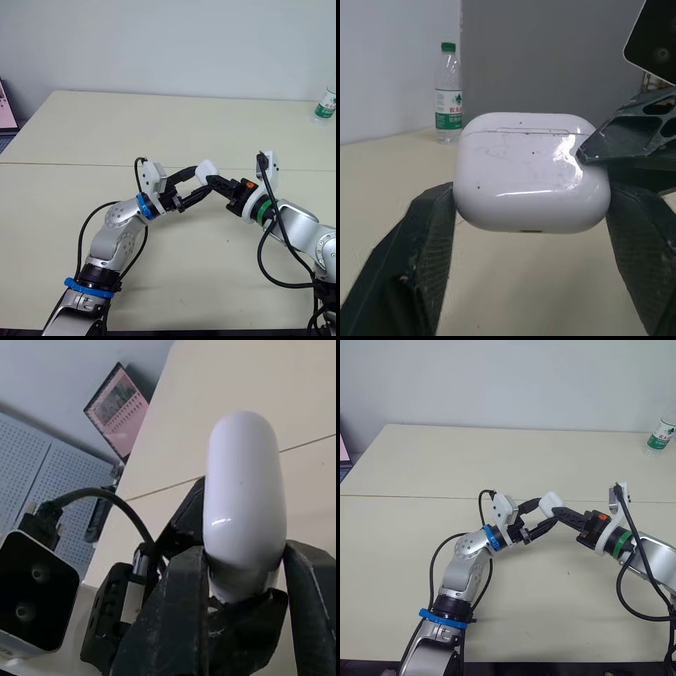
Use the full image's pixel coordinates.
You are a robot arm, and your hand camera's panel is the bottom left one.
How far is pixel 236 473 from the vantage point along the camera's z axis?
9.2 centimetres

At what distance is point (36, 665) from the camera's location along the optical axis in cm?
16.4

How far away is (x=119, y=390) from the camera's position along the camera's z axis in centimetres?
106.7

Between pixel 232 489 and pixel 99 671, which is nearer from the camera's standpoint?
pixel 232 489

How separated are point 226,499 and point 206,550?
13mm

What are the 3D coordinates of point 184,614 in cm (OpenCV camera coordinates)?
(0.3, 1.9, 6.6)

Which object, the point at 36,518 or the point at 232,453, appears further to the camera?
the point at 36,518

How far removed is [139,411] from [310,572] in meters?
1.041

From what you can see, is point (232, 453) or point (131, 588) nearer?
point (232, 453)

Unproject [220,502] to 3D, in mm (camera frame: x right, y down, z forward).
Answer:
(12, -1, 90)

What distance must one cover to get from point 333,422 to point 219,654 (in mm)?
272

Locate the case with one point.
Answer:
(242,497)

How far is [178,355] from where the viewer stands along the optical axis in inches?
32.38

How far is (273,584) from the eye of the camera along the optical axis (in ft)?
0.318

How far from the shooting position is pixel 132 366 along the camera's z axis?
3.353ft

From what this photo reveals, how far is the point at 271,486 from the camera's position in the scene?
0.295ft

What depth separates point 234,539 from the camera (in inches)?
3.37
